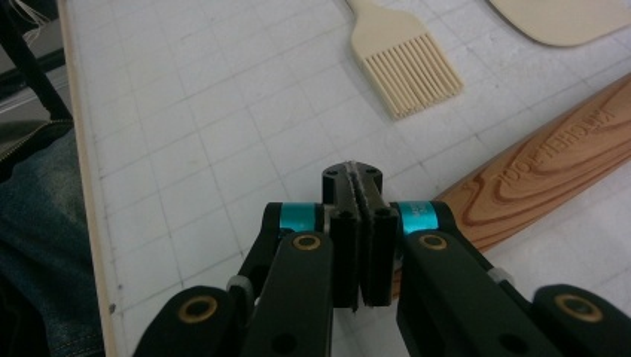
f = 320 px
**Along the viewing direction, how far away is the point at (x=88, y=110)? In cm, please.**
15.7 centimeters.

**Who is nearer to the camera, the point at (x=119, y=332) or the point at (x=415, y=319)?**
The point at (x=415, y=319).

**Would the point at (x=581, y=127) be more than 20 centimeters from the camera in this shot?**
No.

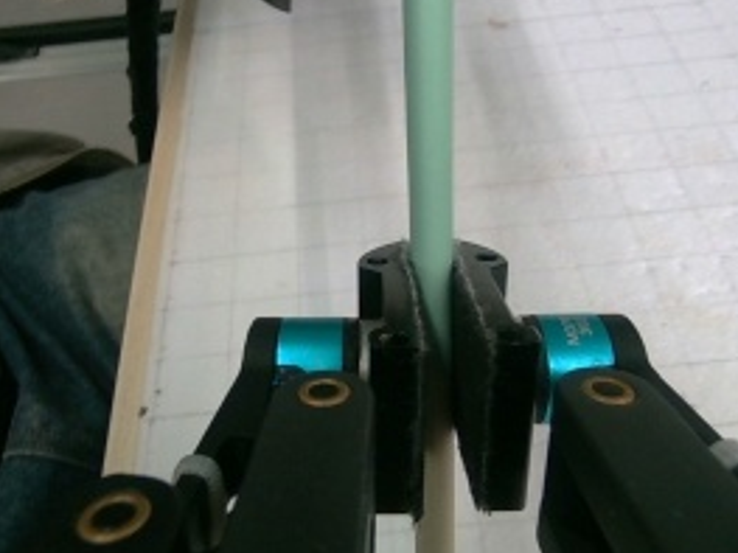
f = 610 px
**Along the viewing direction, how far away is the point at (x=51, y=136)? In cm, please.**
41.4 centimeters.

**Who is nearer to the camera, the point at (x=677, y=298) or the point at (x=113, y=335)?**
The point at (x=677, y=298).

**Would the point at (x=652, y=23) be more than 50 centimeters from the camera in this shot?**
No.

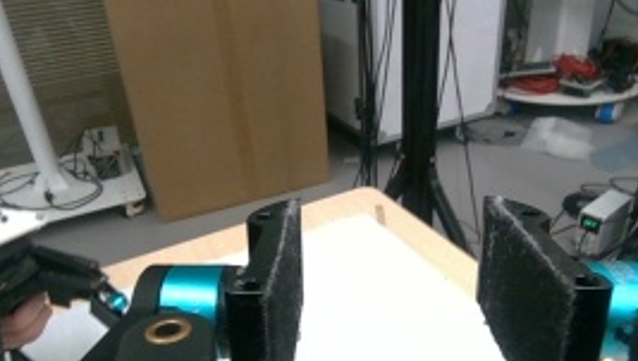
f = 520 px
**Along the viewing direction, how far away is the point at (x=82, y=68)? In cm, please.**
242.8 centimeters.

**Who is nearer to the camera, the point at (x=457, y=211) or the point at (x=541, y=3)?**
The point at (x=457, y=211).

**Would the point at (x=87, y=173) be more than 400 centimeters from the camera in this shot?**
No.

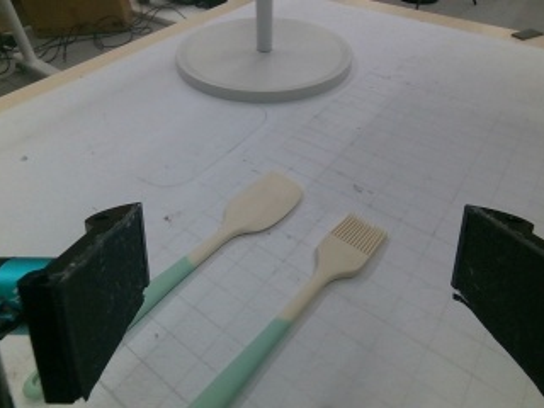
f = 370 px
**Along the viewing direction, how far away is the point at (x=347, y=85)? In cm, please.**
40.4 centimeters.

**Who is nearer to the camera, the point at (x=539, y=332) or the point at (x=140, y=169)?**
The point at (x=539, y=332).

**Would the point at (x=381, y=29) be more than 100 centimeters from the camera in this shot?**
No.

